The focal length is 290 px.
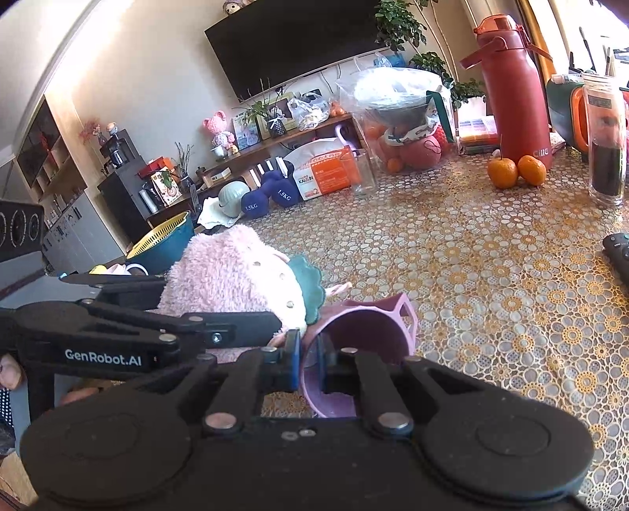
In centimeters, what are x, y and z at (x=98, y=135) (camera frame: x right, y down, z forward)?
(-211.1, -133.9, 217.0)

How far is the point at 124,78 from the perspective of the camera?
1.88 meters

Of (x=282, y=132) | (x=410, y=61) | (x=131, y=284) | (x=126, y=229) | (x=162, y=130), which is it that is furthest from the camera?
(x=126, y=229)

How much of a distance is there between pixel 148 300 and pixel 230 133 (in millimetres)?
2203

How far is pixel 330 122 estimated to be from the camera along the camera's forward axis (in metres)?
1.59

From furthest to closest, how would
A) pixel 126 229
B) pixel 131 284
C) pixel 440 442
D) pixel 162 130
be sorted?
pixel 126 229 > pixel 162 130 > pixel 131 284 > pixel 440 442

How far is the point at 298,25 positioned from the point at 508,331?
6.683 feet

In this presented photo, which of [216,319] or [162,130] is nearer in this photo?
[216,319]

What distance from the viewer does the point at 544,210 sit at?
0.951ft

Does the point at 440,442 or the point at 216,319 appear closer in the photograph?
the point at 440,442

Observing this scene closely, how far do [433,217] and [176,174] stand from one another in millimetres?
2541

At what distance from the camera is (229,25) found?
1466 mm

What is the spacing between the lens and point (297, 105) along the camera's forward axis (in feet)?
5.02

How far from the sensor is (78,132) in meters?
2.19

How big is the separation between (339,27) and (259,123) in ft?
3.03

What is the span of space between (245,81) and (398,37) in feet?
3.56

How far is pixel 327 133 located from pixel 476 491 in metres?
1.93

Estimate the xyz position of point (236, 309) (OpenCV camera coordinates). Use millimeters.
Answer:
(-38, 22, 153)

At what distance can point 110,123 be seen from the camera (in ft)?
7.06

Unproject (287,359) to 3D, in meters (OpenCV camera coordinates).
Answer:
(-0.007, 0.032, 0.098)

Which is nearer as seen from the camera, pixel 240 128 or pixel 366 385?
pixel 366 385

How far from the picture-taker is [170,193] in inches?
92.44

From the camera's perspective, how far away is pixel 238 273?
6.19 inches
